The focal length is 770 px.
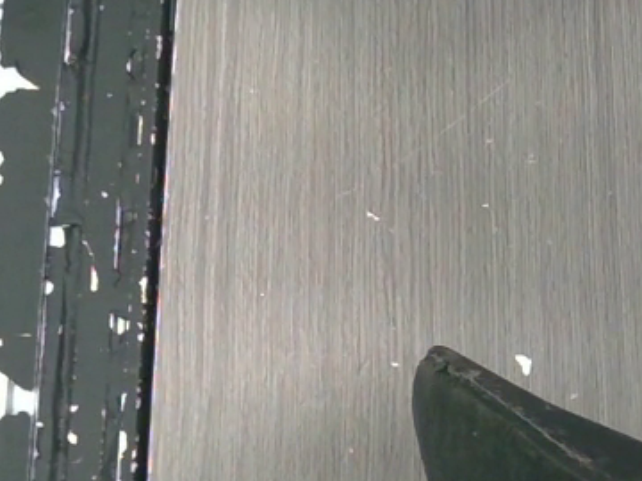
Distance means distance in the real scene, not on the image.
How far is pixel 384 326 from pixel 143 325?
0.130m

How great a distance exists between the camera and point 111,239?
0.425 meters

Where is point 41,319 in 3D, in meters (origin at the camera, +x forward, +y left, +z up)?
(0.416, 0.157, -0.045)

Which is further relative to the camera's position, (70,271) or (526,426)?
(70,271)

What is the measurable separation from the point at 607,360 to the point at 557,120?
0.126 metres

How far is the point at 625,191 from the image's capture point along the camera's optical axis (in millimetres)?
418

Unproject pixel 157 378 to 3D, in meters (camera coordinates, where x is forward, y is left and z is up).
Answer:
(0.410, 0.089, -0.075)

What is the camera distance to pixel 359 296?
1.358 ft

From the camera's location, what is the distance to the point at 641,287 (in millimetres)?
408

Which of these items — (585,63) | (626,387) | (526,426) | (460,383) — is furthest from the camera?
(585,63)

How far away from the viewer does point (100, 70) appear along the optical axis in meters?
0.444

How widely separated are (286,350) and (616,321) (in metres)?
0.164

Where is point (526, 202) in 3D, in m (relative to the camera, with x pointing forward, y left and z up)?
(0.419, -0.104, 0.019)

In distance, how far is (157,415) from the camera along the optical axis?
0.406 meters

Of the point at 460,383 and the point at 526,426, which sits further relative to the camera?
the point at 460,383

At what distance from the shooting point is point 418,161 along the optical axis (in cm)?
42.6

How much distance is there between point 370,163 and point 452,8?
9.7 centimetres

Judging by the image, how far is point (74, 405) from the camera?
1.342ft

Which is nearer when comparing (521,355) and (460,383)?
(460,383)

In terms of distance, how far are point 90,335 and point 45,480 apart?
0.083 meters

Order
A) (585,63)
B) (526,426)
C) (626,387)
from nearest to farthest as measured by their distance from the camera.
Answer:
(526,426)
(626,387)
(585,63)

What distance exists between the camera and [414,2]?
0.443 metres

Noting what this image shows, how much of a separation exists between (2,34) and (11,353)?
19.4 centimetres
